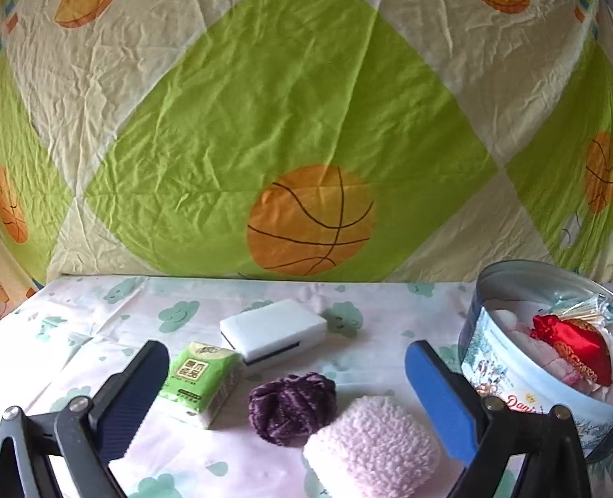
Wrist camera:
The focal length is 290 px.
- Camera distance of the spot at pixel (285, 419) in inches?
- 5.9in
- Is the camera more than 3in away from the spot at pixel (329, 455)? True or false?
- True
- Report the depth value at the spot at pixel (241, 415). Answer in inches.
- 7.1in
